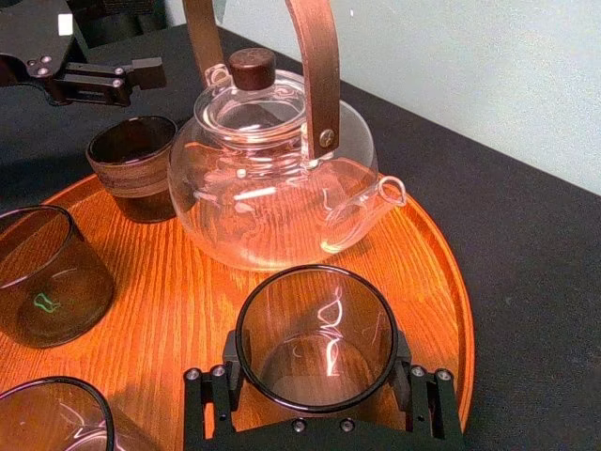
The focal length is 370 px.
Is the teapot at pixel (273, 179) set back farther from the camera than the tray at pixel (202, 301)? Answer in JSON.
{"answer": false}
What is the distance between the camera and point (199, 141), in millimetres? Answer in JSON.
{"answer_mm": 223}
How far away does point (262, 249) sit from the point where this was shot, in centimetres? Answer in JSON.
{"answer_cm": 22.5}
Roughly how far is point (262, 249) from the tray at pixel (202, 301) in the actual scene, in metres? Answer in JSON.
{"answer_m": 0.054}
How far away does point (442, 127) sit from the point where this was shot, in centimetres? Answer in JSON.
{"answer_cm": 36.7}
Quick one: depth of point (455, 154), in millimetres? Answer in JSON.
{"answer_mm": 333}
